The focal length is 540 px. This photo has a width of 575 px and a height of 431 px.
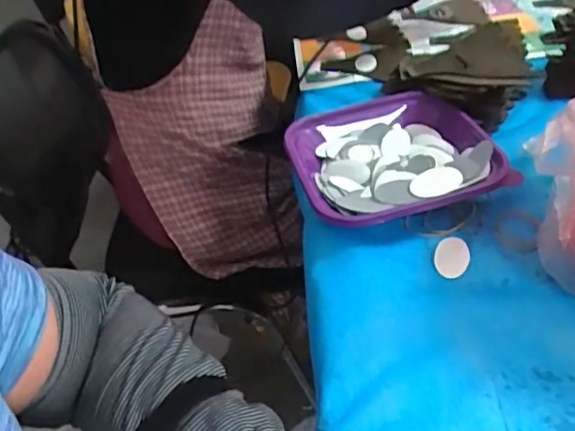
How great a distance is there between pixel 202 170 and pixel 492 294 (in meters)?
0.54

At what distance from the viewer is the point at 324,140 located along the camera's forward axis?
58.4cm

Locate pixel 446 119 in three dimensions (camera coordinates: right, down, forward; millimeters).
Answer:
(175, -105, 584)

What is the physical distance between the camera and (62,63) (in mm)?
1039

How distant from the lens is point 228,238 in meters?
0.89

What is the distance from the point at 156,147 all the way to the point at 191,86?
11.1 cm

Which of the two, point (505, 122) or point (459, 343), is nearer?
point (459, 343)

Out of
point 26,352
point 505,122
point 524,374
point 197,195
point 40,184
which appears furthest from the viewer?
point 40,184

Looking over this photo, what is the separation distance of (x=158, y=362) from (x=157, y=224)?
569mm

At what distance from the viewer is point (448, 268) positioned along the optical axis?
1.459 ft

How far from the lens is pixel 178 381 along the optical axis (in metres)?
0.35

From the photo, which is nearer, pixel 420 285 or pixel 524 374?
pixel 524 374

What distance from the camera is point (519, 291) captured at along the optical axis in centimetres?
42.2

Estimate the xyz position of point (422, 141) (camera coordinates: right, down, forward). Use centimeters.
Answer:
(14.5, -8.0, 57.3)

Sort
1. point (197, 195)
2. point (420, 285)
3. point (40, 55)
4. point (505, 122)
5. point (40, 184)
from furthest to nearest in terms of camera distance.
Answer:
point (40, 184)
point (40, 55)
point (197, 195)
point (505, 122)
point (420, 285)

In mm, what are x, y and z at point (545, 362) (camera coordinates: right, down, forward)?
(181, 103, 368)

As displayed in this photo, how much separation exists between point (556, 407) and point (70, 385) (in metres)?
0.32

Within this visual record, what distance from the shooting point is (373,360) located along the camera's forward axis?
15.23 inches

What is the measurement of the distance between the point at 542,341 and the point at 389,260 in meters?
0.13

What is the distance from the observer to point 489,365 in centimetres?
37.3

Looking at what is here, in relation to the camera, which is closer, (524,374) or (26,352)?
(26,352)

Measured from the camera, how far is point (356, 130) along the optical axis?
0.56 meters

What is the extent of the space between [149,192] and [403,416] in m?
0.61
